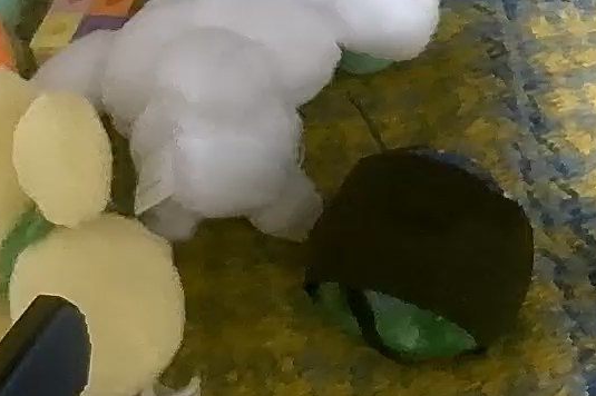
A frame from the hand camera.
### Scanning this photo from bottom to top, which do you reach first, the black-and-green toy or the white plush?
The black-and-green toy

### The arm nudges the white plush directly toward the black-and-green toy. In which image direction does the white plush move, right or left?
Right

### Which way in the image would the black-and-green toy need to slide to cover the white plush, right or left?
Left

